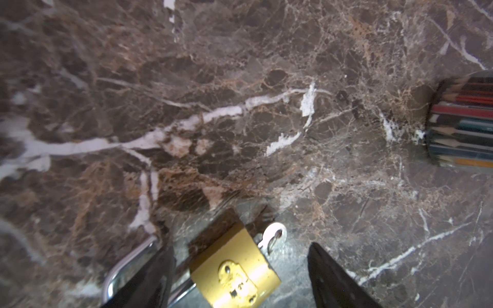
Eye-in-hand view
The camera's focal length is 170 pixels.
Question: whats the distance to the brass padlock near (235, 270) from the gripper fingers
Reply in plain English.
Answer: It measures 13 mm.

